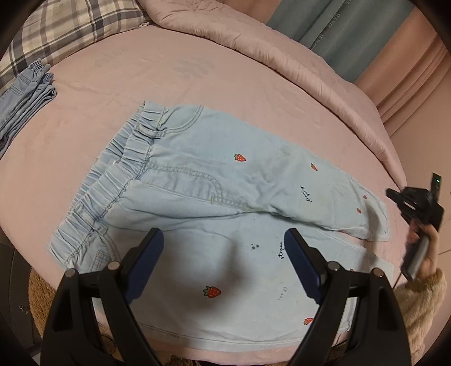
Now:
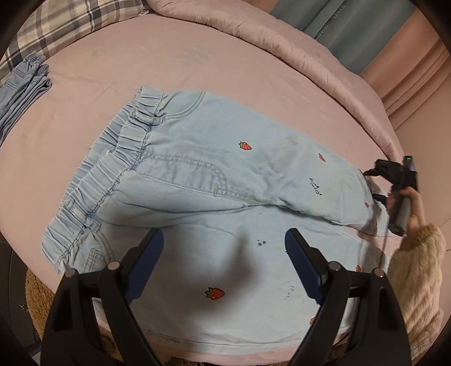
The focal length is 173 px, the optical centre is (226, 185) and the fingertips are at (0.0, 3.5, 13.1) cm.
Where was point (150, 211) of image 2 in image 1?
[153, 216]
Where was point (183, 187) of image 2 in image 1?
[184, 195]
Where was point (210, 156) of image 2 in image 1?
[207, 168]
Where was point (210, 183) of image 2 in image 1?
[207, 192]
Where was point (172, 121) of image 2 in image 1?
[173, 134]
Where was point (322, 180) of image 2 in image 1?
[313, 188]
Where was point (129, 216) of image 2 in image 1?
[134, 220]
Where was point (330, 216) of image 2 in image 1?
[321, 222]
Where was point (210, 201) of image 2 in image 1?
[208, 208]
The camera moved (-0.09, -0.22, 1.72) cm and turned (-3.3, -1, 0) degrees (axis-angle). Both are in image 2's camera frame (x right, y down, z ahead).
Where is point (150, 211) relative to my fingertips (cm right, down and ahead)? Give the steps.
Match in image 1: (153, 216)
Lens distortion: small
With the camera's turn undone = (153, 216) rotated by (3.3, 1, 0) degrees = (157, 206)
Parallax in x = 157 - 150 = 7 px, too small to triangulate
Estimated depth ~ 14.9 cm
Right of the camera ~ -7.1 cm
Down from the camera ~ 2.5 cm
Offset = (right, down, depth) - fingertips = (-7.1, 2.5, 14.9) - (0.0, 3.5, 13.1) = (-7.1, -1.0, 1.8) cm
Between the fingers? no
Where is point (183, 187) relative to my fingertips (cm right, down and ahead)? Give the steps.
Match in image 1: (184, 195)
Lens distortion: small
With the camera's turn undone = (184, 195) rotated by (3.3, 1, 0) degrees = (187, 185)
Parallax in x = 187 - 183 = 4 px, too small to triangulate
Estimated depth ~ 16.2 cm
Right of the camera = (x - centre x) * depth / focal length = (183 - 226) * 16.2 / 173 = -4.0 cm
Down from the camera = (y - centre y) * depth / focal length = (187 - 185) * 16.2 / 173 = 0.2 cm
Offset = (right, down, depth) - fingertips = (-4.0, 0.2, 16.2) - (0.0, 3.5, 13.1) = (-4.0, -3.3, 3.1) cm
Between the fingers? no
